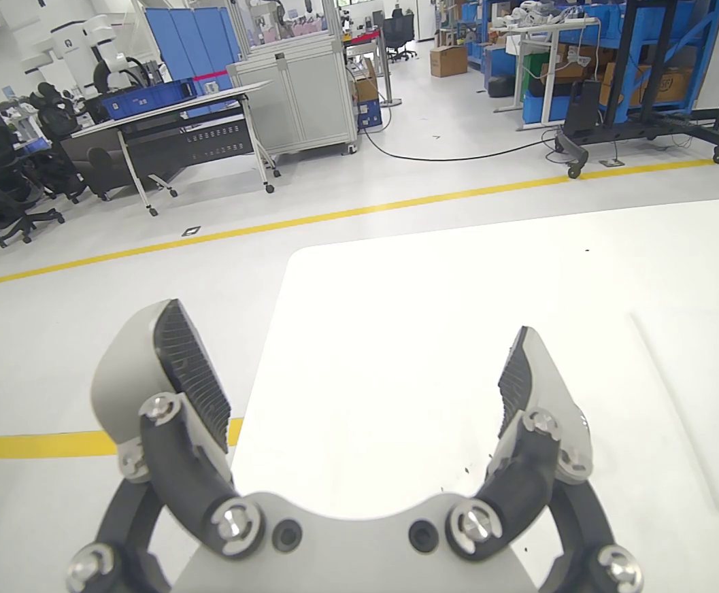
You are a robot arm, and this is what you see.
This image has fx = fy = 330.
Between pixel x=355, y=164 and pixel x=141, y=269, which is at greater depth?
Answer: pixel x=355, y=164
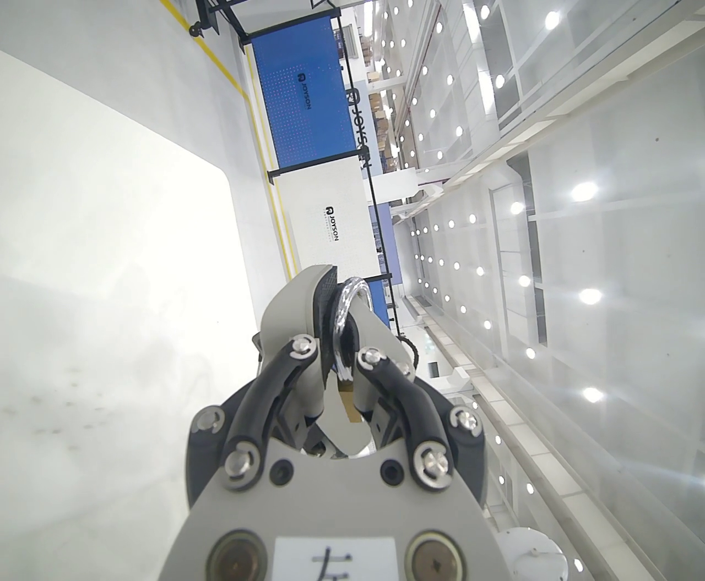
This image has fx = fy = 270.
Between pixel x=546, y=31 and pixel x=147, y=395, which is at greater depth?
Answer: pixel x=546, y=31
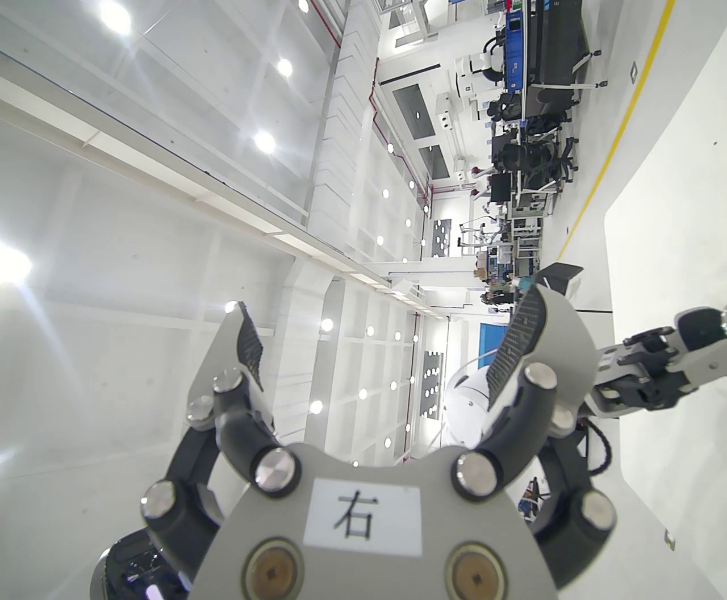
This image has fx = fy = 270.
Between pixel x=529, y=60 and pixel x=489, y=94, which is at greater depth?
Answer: pixel x=489, y=94
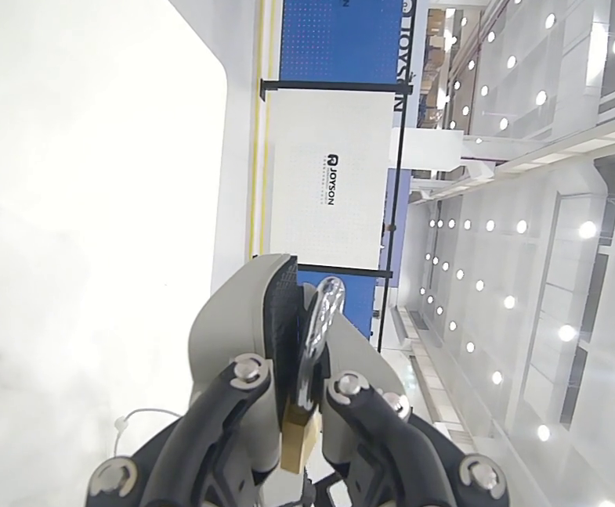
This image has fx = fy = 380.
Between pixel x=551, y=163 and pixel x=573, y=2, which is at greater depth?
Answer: pixel x=551, y=163
